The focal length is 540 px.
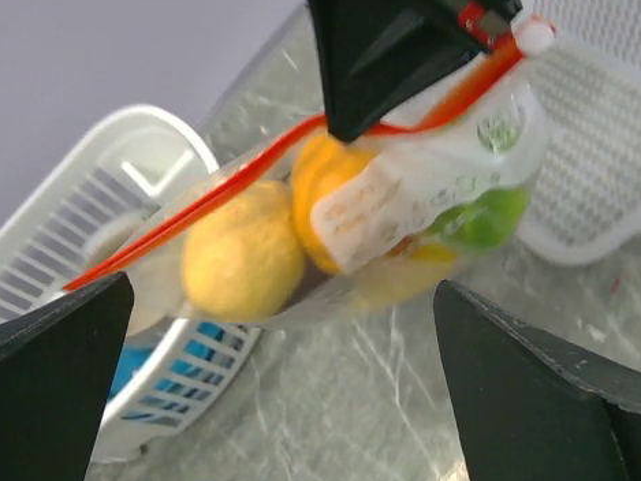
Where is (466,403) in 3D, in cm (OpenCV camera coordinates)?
(3.3, 3.7, 12.3)

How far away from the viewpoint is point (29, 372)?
9.5cm

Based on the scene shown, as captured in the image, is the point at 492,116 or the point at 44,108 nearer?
the point at 492,116

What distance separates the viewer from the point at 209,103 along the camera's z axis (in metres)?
0.831

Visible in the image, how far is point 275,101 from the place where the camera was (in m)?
0.776

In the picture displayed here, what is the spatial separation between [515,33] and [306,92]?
0.555 meters

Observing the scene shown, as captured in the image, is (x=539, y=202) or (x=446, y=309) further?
(x=539, y=202)

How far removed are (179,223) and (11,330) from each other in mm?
157

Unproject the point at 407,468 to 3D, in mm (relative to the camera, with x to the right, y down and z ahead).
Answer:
(79, 207, 493)

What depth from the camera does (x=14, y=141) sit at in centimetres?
65.6

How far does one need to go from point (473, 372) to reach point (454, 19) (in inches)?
4.51

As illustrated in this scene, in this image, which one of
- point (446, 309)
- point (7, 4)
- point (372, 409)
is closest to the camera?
point (446, 309)

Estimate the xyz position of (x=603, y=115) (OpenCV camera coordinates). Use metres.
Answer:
(0.291, -0.129, 0.555)

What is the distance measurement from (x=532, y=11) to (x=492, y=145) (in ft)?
1.536

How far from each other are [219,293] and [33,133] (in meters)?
0.523

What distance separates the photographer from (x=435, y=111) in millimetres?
252

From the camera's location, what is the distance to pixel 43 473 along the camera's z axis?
10.2 cm

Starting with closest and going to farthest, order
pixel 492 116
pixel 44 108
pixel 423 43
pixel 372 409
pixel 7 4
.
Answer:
1. pixel 423 43
2. pixel 492 116
3. pixel 372 409
4. pixel 7 4
5. pixel 44 108

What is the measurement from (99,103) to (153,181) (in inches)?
5.61

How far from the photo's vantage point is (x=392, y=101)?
0.727 feet

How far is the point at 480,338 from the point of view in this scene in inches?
4.48

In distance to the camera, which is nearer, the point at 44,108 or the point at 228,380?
the point at 228,380

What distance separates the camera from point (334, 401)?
1.798 feet
